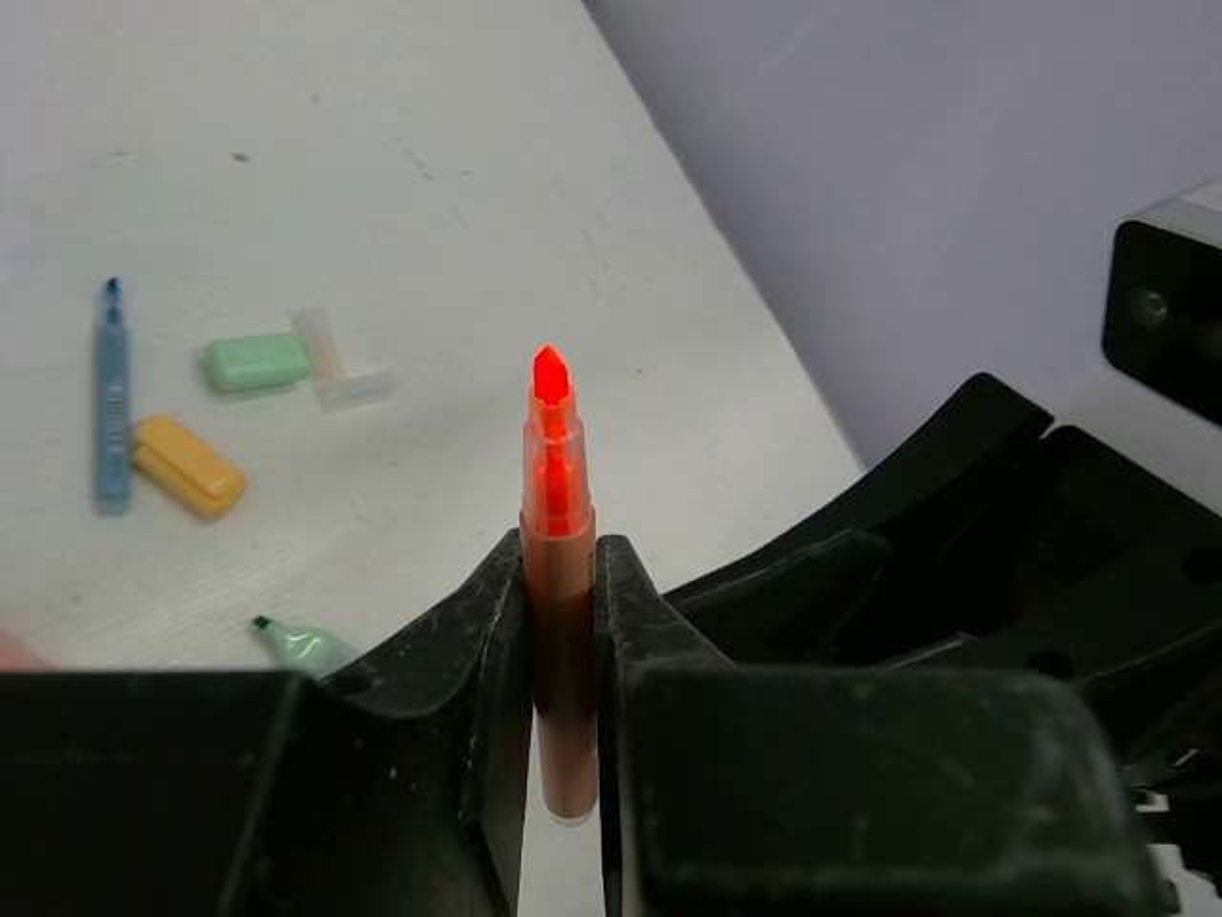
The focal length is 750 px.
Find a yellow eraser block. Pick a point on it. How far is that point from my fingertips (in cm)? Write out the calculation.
Where the fingertips would meet: pixel (569, 550), depth: about 14.9 cm
Yellow eraser block: pixel (184, 467), depth: about 29.7 cm
Ahead = object depth - fingertip depth = 29.7 - 14.9 = 14.8 cm
Right of the fingertips: about -15.9 cm
Down from the fingertips: about -1.6 cm
Distance = sqrt(ahead^2 + right^2 + down^2) = sqrt(14.8^2 + (-15.9)^2 + (-1.6)^2) = 21.8 cm
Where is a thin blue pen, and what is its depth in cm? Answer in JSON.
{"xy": [111, 457], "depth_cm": 28.8}
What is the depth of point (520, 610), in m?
0.12
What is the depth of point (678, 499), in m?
0.49
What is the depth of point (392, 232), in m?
0.43
